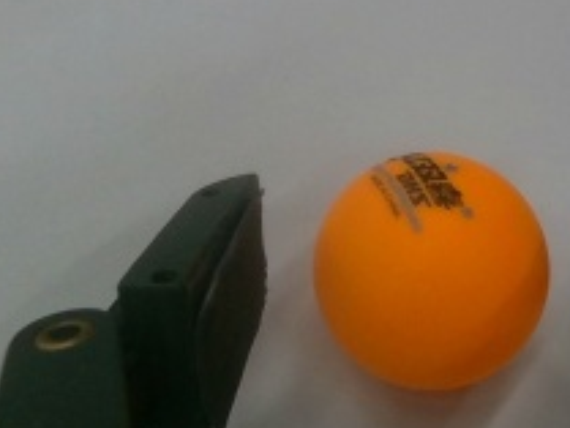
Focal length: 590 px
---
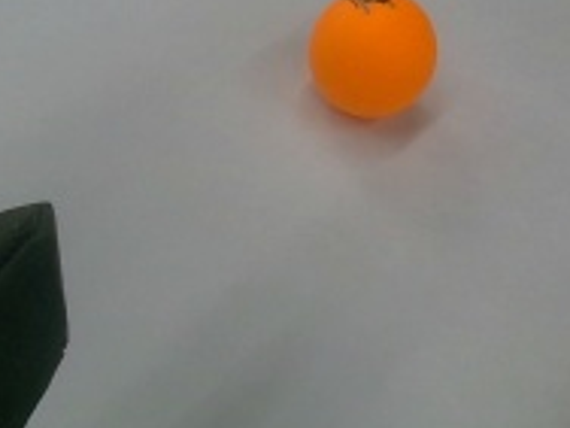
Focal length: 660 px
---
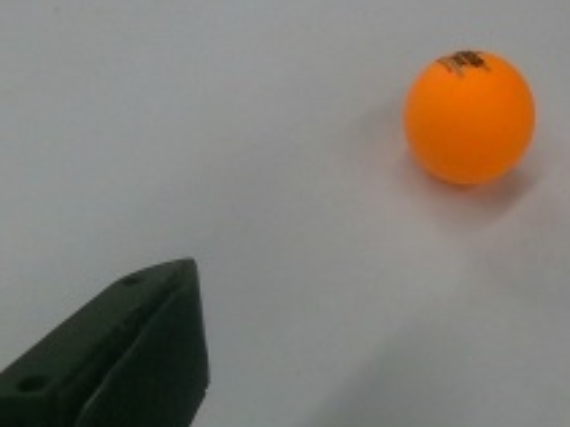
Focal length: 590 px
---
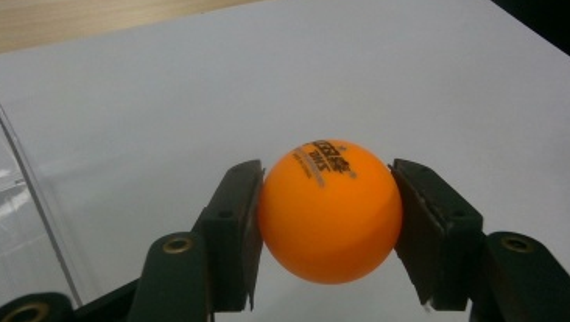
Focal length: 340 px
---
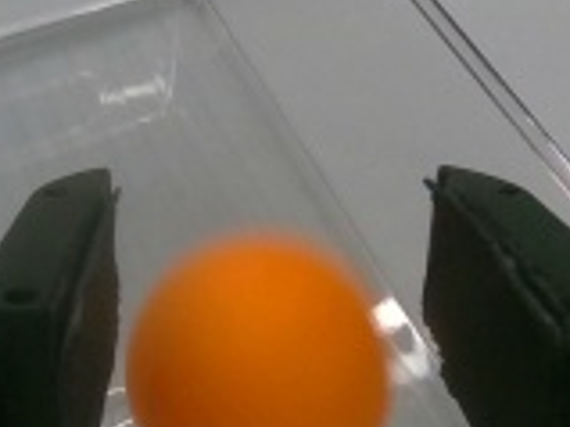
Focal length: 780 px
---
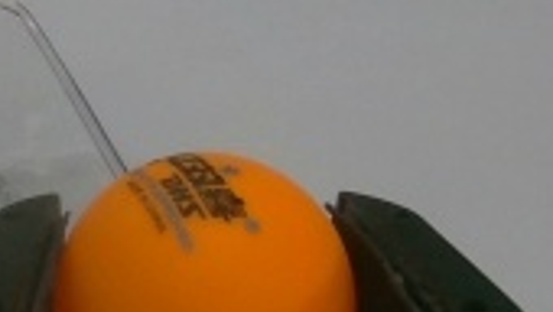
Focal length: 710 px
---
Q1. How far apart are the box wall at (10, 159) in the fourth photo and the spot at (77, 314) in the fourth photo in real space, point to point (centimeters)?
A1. 19.3

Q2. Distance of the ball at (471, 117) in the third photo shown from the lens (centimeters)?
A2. 16.0

